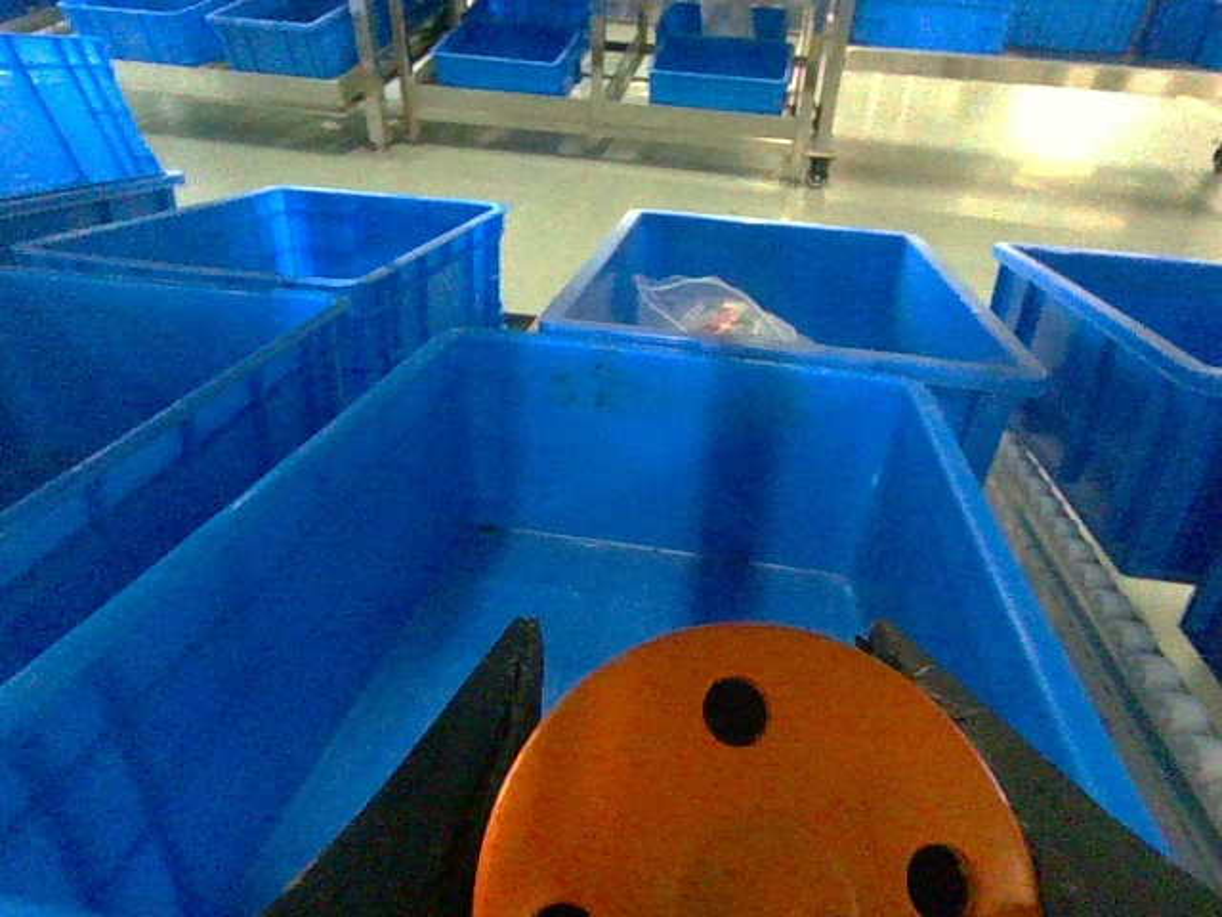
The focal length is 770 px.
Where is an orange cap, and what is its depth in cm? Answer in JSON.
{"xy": [755, 784], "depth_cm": 6.1}
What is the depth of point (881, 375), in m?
0.507
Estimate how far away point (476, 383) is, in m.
0.542
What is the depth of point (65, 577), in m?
0.336
